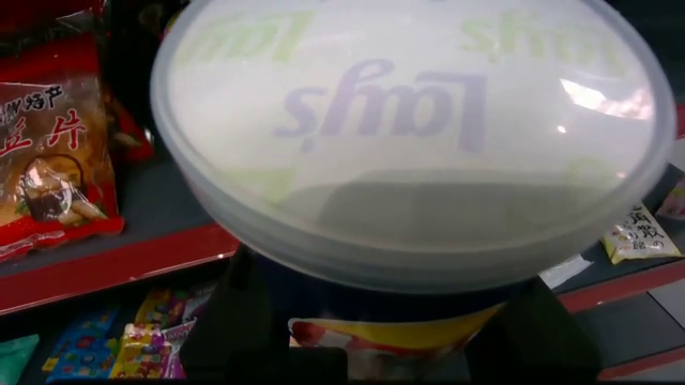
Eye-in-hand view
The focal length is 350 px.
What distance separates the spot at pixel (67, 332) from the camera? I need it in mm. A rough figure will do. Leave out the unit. 779
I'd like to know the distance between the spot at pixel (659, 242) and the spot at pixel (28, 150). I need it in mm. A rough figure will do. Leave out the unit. 1057
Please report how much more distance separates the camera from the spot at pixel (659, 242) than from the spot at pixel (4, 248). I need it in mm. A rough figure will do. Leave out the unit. 338
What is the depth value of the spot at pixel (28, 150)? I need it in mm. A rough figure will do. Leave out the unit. 383
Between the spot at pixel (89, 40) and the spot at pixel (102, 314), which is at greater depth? spot at pixel (102, 314)
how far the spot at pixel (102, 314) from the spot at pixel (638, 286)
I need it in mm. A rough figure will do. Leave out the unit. 1146
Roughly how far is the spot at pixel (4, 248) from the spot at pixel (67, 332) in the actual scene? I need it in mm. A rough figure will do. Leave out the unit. 545
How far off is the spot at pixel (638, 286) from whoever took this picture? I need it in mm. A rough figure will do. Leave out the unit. 689
